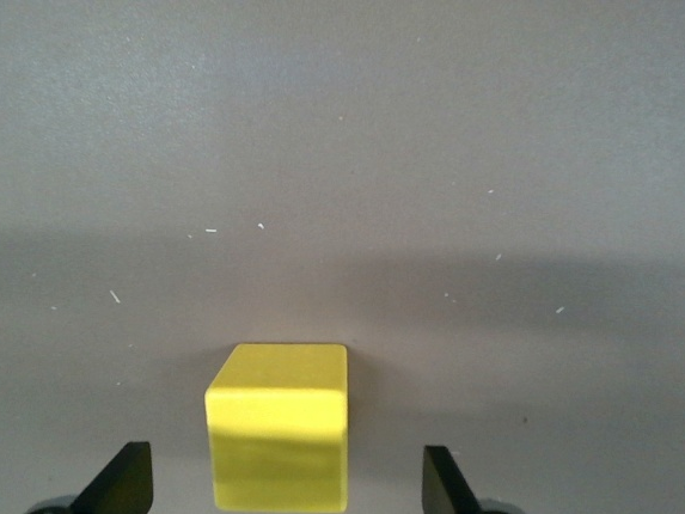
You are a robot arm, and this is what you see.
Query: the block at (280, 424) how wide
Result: Probably around 51 millimetres.
